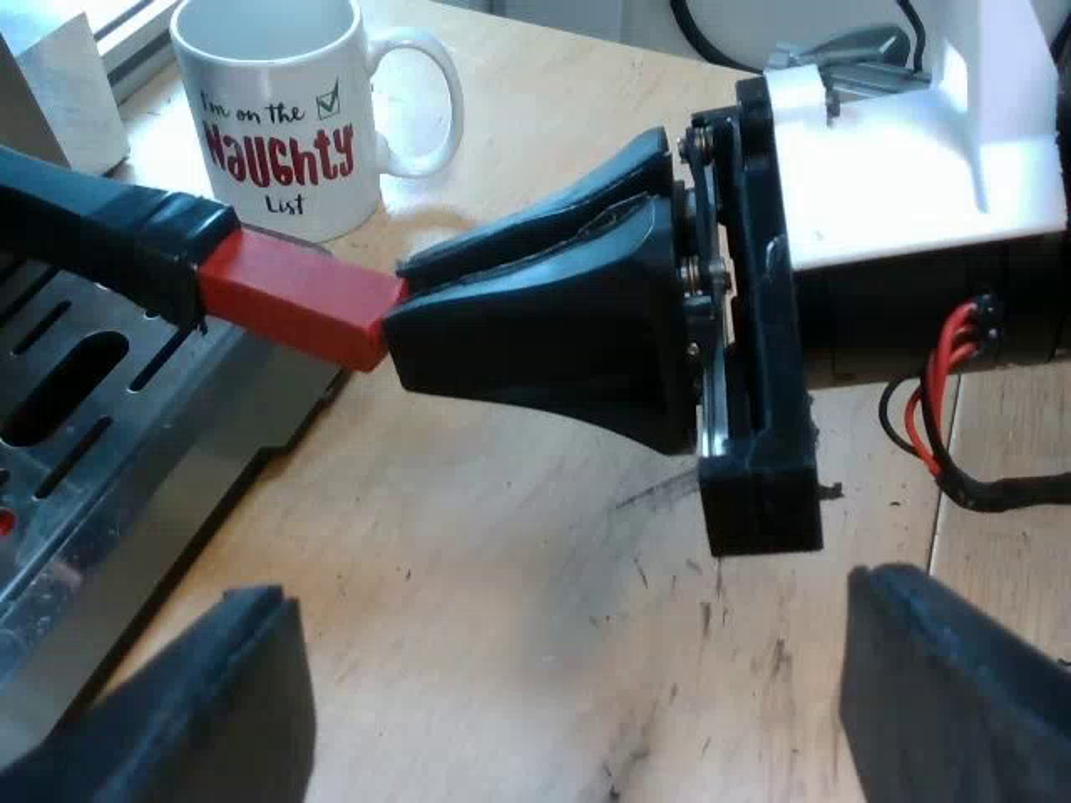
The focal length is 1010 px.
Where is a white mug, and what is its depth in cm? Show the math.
Location: (285, 117)
Edge pixels: (193, 122), (462, 122)
Size in the image = 462 - 193 = 269 px
Actual size: about 12.2 cm
Distance = focal length * actual size / size in the image = 1010 * 12.2 / 269 = 45.8 cm
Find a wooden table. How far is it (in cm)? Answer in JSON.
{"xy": [502, 552], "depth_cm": 37.5}
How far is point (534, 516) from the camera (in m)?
0.39
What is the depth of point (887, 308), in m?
0.20
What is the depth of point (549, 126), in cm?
56.1
